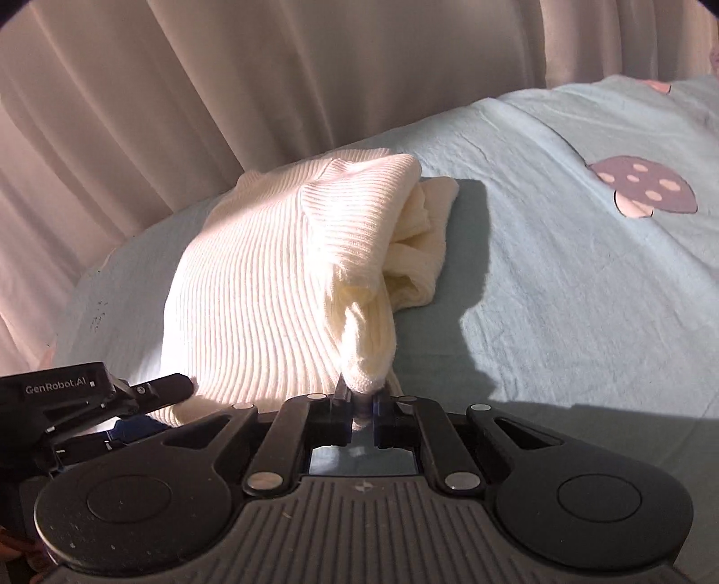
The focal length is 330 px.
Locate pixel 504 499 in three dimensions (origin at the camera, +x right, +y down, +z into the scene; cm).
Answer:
(2.5, 3.5, 4.9)

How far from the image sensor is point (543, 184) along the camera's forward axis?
220mm

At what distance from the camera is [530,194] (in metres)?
0.218

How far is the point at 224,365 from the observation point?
0.557 ft

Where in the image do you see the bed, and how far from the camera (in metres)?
(561, 292), 0.162 metres

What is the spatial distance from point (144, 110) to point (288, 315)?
1.592 ft

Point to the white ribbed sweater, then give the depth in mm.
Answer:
(278, 269), 181 mm

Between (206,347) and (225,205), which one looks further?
(225,205)

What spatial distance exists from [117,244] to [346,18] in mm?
604

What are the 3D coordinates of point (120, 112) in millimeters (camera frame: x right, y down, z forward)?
(-390, -305, 361)

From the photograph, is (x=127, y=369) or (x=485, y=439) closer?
(x=485, y=439)

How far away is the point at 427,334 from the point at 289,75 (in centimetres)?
43.0

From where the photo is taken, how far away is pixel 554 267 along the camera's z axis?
0.173m

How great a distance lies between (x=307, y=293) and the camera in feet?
0.537

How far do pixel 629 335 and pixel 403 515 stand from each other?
0.153 meters

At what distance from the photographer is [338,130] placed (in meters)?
0.474

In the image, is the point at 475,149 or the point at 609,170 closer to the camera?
the point at 609,170

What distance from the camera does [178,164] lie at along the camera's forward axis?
467mm

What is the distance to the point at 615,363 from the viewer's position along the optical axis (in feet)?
0.415
